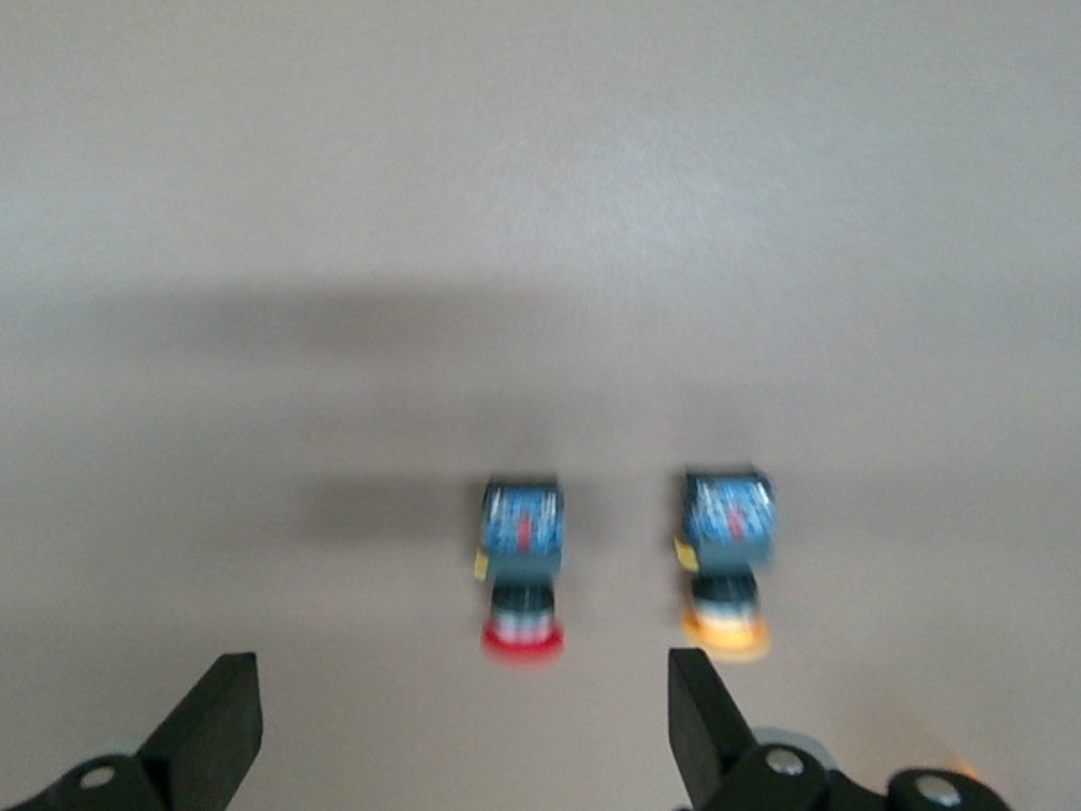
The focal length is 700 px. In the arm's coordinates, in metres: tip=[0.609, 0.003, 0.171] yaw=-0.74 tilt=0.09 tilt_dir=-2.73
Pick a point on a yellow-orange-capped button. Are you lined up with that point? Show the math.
Yellow-orange-capped button: at (725, 583)
Going straight down, the gripper lands at: (495, 469)
Gap right in the picture ≈ 0.102 m
Gap up in the picture ≈ -0.046 m
Picture right, in the arm's axes = (cos(yaw), sin(yaw)) = (cos(-0.74), sin(-0.74)) = (0.738, -0.674)
Picture up, in the arm's axes = (-sin(yaw), cos(yaw)) = (0.674, 0.738)
Move = gap right × picture right + gap up × picture up = 0.102 × (0.738, -0.674) + (-0.046) × (0.674, 0.738) = (0.044, -0.103) m
Goal = tip + move = (0.609, 0.003) + (0.044, -0.103) = (0.653, -0.100) m
Length of the move = √(0.044² + (-0.103)²) = 0.112 m
Lined up (within 0.02 m)? 0.112 ≥ 0.02, so no
